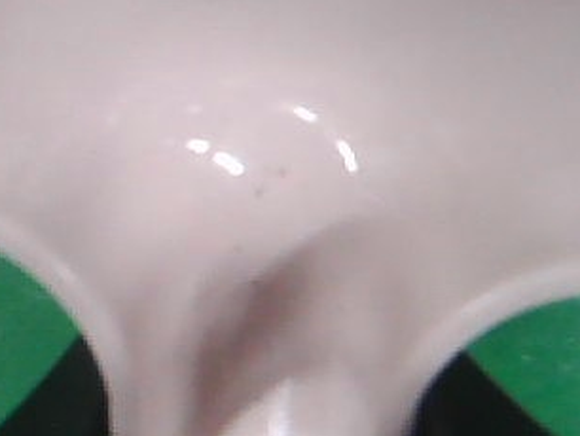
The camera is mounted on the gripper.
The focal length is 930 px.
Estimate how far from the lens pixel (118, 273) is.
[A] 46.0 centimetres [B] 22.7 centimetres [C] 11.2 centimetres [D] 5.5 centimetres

[C]

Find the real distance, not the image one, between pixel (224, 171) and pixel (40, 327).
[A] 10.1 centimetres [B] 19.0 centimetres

[A]

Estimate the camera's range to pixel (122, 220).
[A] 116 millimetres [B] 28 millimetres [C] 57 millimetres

[A]

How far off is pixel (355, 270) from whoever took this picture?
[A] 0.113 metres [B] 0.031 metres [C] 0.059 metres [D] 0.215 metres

[A]

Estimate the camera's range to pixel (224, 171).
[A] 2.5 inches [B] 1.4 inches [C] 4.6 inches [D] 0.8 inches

[C]

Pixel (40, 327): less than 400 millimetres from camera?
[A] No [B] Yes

[B]

